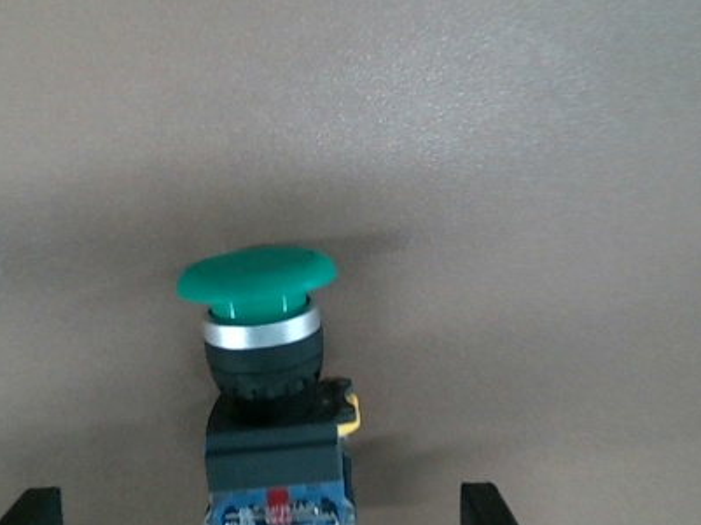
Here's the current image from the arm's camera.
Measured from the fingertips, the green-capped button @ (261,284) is 2.0 inches away.
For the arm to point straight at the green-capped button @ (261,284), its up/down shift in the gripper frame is 2.0 inches up.
